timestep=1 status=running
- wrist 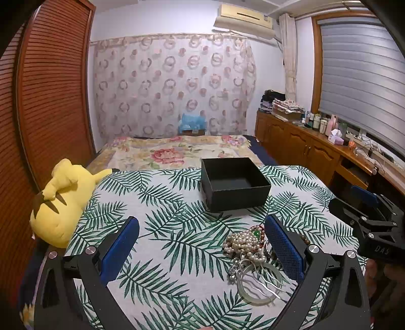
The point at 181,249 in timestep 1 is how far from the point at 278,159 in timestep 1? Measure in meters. 1.897
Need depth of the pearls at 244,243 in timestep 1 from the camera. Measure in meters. 0.222
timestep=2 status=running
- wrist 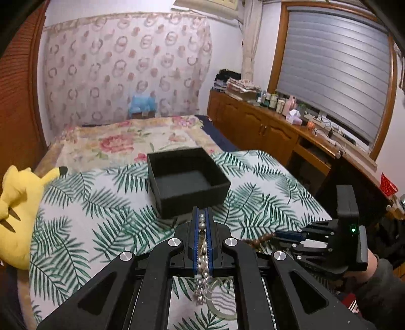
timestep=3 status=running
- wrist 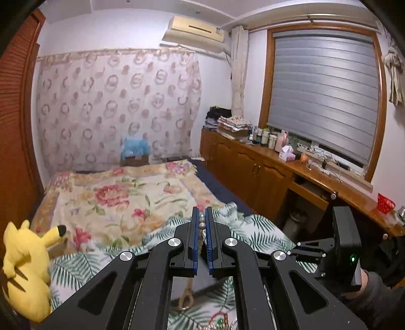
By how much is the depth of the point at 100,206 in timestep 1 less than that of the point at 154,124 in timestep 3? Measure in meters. 1.647
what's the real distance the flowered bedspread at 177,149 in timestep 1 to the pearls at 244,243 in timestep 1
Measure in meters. 1.136
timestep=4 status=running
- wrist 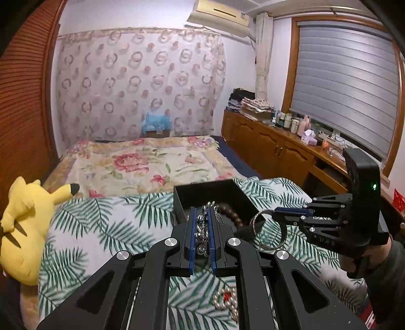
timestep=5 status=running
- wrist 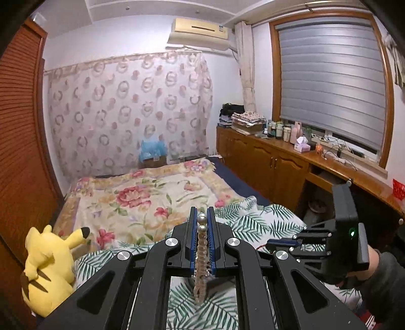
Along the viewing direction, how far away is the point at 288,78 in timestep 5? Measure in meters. 1.459
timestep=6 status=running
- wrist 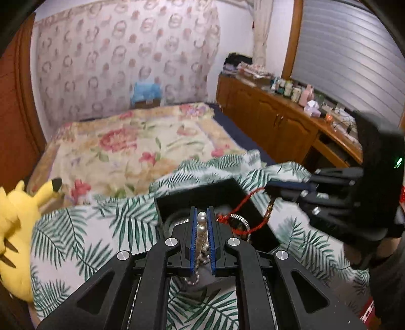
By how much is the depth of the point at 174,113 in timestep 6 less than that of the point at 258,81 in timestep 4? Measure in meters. 0.629
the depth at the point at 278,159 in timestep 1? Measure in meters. 1.818
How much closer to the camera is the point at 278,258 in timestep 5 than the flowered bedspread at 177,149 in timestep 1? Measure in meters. 1.221
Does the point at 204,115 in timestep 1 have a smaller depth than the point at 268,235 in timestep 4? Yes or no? No.
